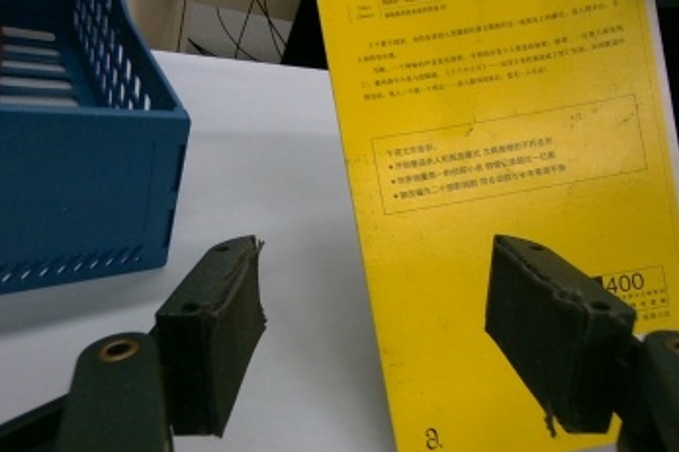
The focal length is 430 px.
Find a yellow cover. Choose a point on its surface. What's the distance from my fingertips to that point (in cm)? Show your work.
Where the fingertips would meet: pixel (377, 263), depth: about 11.4 cm
Yellow cover: pixel (505, 128), depth: about 19.0 cm
Ahead = object depth - fingertip depth = 19.0 - 11.4 = 7.6 cm
Right of the fingertips: about 6.4 cm
Down from the fingertips: about -5.6 cm
Straight-line distance = sqrt(ahead^2 + right^2 + down^2) = sqrt(7.6^2 + 6.4^2 + (-5.6)^2) = 11.4 cm
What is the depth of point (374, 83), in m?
0.192
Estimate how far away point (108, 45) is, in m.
0.244
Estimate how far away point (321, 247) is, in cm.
27.7
